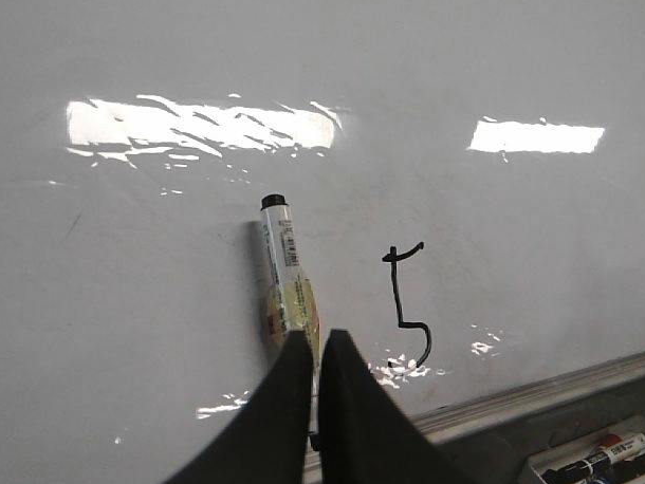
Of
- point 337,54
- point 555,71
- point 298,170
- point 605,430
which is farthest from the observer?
point 605,430

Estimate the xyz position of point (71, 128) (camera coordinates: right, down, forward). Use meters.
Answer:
(-0.122, -0.055, 0.252)

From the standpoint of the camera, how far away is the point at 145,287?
25.5 centimetres

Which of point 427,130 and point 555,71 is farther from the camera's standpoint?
point 555,71

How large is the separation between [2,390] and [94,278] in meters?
0.057

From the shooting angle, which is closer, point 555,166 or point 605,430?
point 555,166

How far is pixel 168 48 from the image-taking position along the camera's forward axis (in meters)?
0.286

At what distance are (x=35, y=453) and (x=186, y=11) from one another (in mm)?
237

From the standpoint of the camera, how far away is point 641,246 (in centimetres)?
46.4

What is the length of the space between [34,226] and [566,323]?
0.355 meters

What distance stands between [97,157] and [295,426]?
0.219m

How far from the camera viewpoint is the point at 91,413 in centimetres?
23.4

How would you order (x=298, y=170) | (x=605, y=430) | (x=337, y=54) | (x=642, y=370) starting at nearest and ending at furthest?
(x=298, y=170)
(x=337, y=54)
(x=642, y=370)
(x=605, y=430)

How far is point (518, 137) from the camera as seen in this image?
0.413 meters

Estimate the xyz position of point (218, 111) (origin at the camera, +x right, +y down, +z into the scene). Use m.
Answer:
(-0.059, -0.074, 0.292)

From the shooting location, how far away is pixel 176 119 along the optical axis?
10.98 inches

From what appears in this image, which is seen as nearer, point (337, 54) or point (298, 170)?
point (298, 170)

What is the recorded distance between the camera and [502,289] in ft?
1.216

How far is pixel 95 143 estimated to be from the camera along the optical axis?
0.842 ft

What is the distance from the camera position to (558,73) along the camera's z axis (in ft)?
1.507

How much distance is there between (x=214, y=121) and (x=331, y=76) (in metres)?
0.091

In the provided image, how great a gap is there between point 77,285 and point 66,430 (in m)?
0.062

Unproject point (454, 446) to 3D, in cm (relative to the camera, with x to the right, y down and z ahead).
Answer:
(7.8, 12.1, 31.7)
